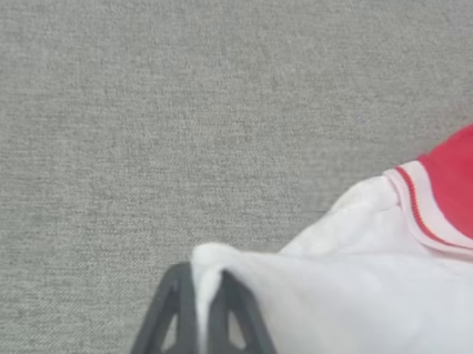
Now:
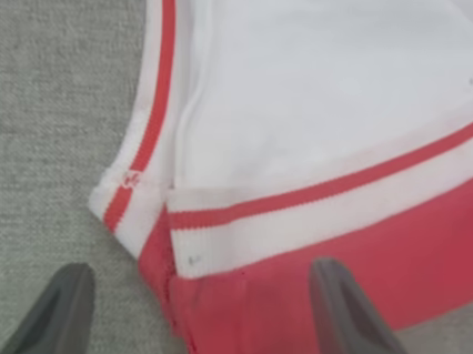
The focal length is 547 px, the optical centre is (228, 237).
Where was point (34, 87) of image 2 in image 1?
[126, 170]
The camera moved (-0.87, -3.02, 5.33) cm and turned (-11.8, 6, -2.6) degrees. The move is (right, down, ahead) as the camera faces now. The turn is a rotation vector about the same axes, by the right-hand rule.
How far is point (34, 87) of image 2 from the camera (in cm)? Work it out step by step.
Match in image 1: (126, 170)
Lens distortion: small
Corrected for the turn = (126, 170) rotated by (11.8, -6, 2.6) degrees = (64, 41)
Shift in y = 41 - 87 = -46 px
Pixels from centre = 41 - 237 = -196 px
Depth = (focal length * move down - pixels from centre * move ahead) / shift = (547 * (-3.02) - (-196) * 5.33) / (-46) = (-1651.94 - (-1044.68)) / (-46) = -607.26 / (-46) = 13.2 cm
